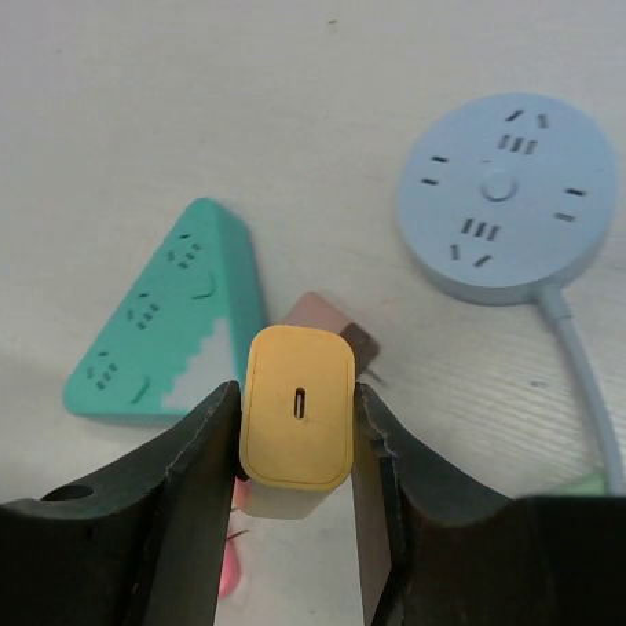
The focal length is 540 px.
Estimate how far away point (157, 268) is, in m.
0.314
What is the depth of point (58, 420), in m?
0.357
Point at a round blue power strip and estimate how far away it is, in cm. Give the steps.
Location: (508, 200)
Edges: (396, 199), (615, 199)
Span in pixels = 615 - 396 = 219 px
Physical span: about 9.8 cm
Depth = focal length * physical span / span in pixels = 540 * 9.8 / 219 = 24.2 cm
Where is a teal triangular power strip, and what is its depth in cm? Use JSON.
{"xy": [174, 324], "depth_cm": 29.1}
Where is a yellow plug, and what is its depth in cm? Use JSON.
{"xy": [297, 413], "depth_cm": 13.4}
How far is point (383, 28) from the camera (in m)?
0.330
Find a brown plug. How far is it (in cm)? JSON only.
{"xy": [332, 319], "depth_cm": 27.3}
